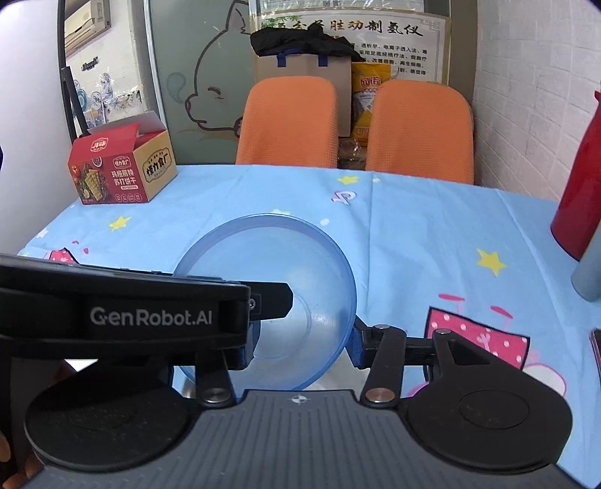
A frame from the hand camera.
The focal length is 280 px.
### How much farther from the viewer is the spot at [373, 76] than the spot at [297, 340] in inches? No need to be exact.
36 inches

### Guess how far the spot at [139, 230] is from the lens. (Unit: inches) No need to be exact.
16 inches

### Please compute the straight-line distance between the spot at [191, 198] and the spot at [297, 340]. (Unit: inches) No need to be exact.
16 inches

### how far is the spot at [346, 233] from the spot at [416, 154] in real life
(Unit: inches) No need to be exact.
25 inches

